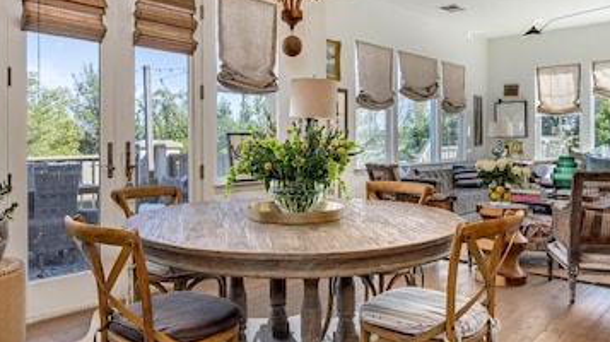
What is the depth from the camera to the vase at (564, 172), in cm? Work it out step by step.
Opposite edges: (568, 154), (558, 189)
True size across the line of sight ~ 40.6 cm
Size in pixels = sqrt((568 - 558)**2 + (189 - 154)**2) = 36 px
Focal length ~ 520 px
Depth = focal length * true size / size in pixels = 520 * 40.6 / 36 = 586.4 cm
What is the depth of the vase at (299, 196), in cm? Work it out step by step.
Opposite edges: (268, 190), (323, 193)
True size across the line of sight ~ 22.7 cm
Size in pixels = sqrt((323 - 268)**2 + (193 - 190)**2) = 55 px
Depth = focal length * true size / size in pixels = 520 * 22.7 / 55 = 214.6 cm
